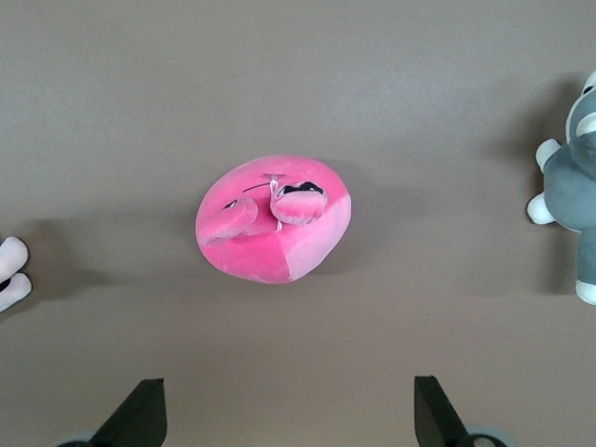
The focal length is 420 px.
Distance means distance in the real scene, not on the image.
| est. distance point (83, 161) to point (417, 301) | 0.51 m |
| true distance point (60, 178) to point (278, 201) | 0.38 m |
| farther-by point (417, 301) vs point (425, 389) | 0.46 m |
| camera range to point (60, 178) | 0.61 m |
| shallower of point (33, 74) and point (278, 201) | point (278, 201) |
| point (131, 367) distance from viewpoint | 0.65 m |
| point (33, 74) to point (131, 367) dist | 0.44 m |
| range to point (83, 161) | 0.60 m |
